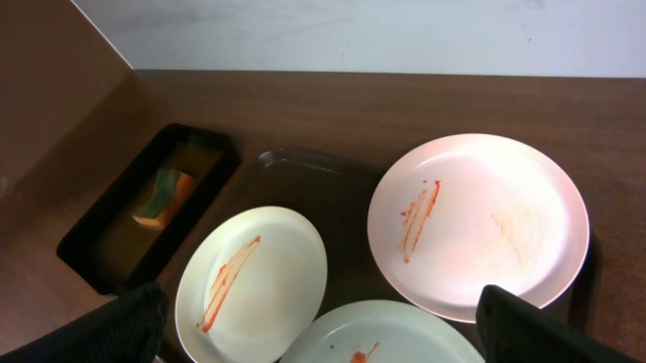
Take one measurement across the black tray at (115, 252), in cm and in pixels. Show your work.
True span ~ 28.4 cm
Opposite edges: (87, 282), (220, 134)
Span in the image = sqrt((220 - 87)**2 + (282 - 134)**2) = 199 px
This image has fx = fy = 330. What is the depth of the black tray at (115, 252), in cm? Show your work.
Depth = focal length * true span / span in the image = 330 * 28.4 / 199 = 47.1 cm
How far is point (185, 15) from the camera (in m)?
0.64
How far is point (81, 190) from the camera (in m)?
0.63
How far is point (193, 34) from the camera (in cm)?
67.6
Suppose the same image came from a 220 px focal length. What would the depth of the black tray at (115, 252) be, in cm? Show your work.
Depth = focal length * true span / span in the image = 220 * 28.4 / 199 = 31.4 cm
